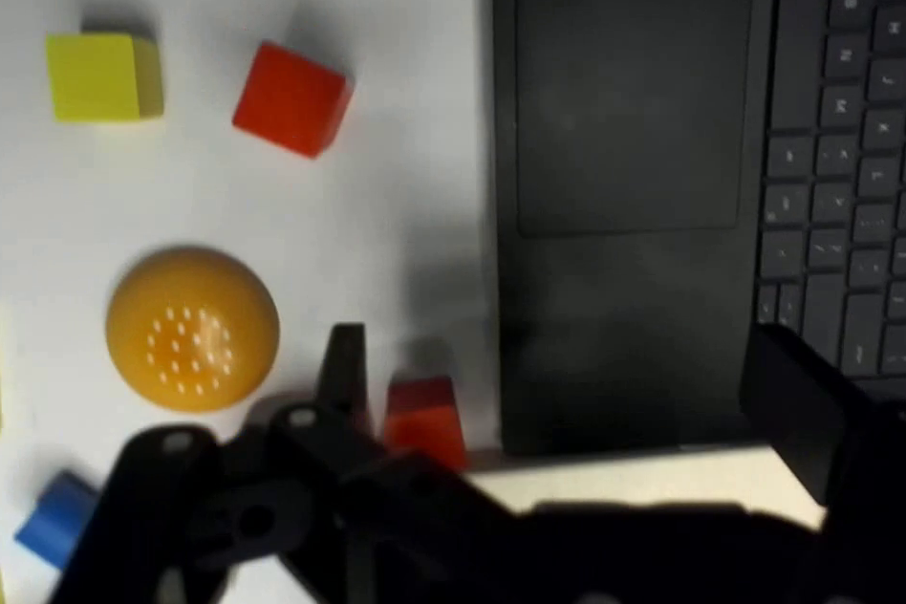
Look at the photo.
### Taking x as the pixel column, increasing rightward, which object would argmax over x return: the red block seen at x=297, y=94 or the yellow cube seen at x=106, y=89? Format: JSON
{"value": "the red block"}

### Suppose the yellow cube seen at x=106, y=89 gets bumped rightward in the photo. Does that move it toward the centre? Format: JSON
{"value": "yes"}

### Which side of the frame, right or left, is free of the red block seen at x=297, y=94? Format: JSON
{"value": "right"}

